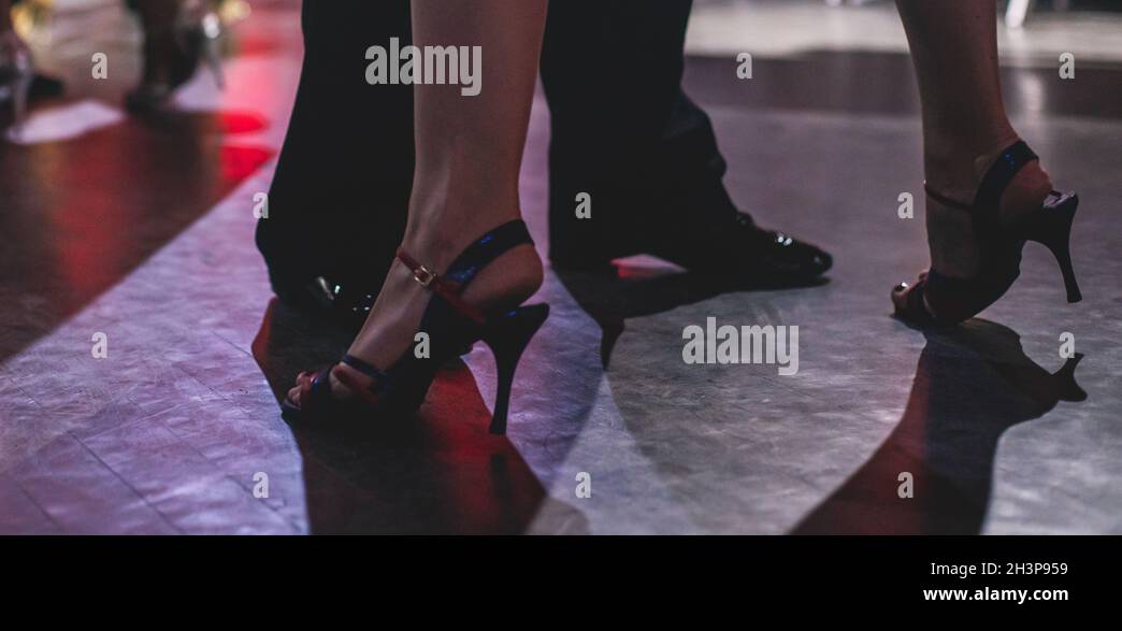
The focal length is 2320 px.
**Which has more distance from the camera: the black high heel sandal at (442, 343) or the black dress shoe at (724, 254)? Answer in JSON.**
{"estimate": "black dress shoe"}

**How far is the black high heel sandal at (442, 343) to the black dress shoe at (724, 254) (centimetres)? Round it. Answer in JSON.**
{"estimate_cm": 49}

